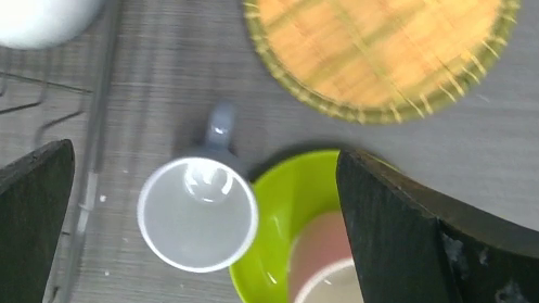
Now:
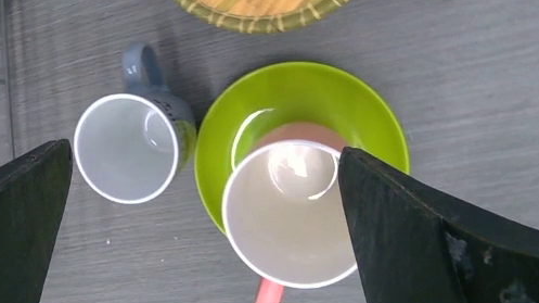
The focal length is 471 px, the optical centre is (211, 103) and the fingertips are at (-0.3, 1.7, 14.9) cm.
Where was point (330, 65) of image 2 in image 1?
[386, 162]
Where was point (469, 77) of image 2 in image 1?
[504, 208]
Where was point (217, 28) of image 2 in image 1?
[296, 100]
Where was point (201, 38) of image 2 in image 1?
[269, 100]
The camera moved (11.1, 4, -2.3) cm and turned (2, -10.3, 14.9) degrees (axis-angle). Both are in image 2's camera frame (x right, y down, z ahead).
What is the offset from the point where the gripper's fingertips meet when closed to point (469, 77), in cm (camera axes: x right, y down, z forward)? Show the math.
Same point in image 1: (504, 208)
Lens distortion: small
Corrected for the turn = (504, 208) rotated by (-2, 10.3, -14.9) degrees = (663, 139)
Disparity in x = 663 - 469 = 194 px
Pixels from centre = 663 - 211 = 452 px
Depth = (focal length * move right - pixels from centre * move ahead) / disparity = (471 * 11.1 - 452 * (-2.3)) / 194 = (5228.1 - (-1039.6)) / 194 = 6267.7 / 194 = 32.3 cm
Right of the camera ≈ 17.9 cm
Down from the camera ≈ -1.8 cm
Offset = (right, down, depth) - fingertips = (17.9, -1.8, 32.3) - (-0.3, 1.7, 14.9) = (18.2, -3.5, 17.4) cm
Between the fingers? no
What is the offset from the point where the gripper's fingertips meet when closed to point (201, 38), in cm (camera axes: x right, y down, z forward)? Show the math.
Same point in image 1: (269, 100)
Lens distortion: small
Corrected for the turn = (269, 100) rotated by (-2, 10.3, -14.9) degrees = (356, 90)
Disparity in x = 356 - 201 = 155 px
Pixels from centre = 356 - 211 = 145 px
Depth = (focal length * move right - pixels from centre * move ahead) / disparity = (471 * 11.1 - 145 * (-2.3)) / 155 = (5228.1 - (-333.5)) / 155 = 5561.6 / 155 = 35.9 cm
Right of the camera = (x - centre x) * depth / focal length = (201 - 211) * 35.9 / 471 = -0.8 cm
Down from the camera = (y - centre y) * depth / focal length = (38 - 103) * 35.9 / 471 = -5.0 cm
Offset = (right, down, depth) - fingertips = (-0.8, -5.0, 35.9) - (-0.3, 1.7, 14.9) = (-0.5, -6.7, 21.0) cm
Between the fingers? no
